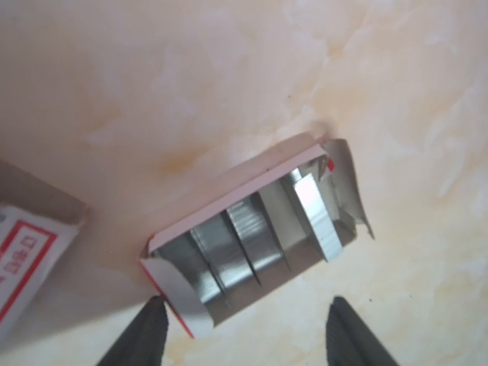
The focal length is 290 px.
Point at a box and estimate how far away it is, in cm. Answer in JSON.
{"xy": [277, 217], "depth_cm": 11.0}
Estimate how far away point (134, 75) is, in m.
0.082
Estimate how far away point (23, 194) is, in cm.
8.1
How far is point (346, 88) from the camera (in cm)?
10.4
